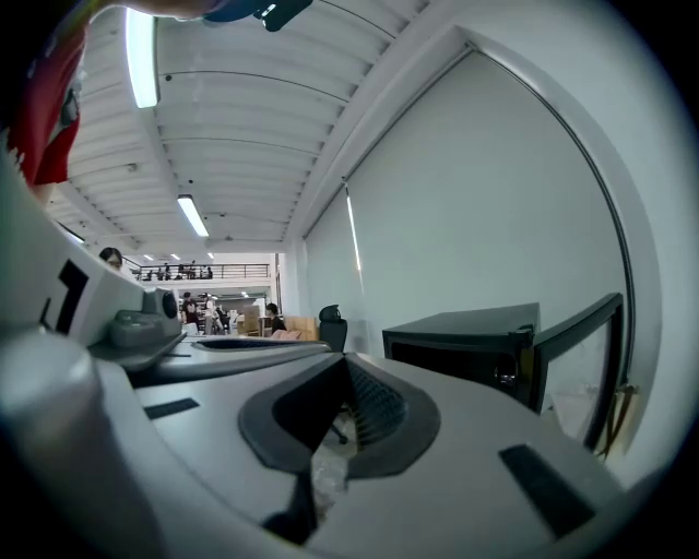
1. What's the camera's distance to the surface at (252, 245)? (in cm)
365.9 centimetres
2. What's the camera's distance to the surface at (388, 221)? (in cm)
127.1 centimetres
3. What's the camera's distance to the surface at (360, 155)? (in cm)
150.1 centimetres
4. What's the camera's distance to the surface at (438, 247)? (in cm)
91.2 centimetres
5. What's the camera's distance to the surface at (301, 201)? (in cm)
250.4 centimetres
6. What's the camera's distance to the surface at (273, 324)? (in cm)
280.2 centimetres
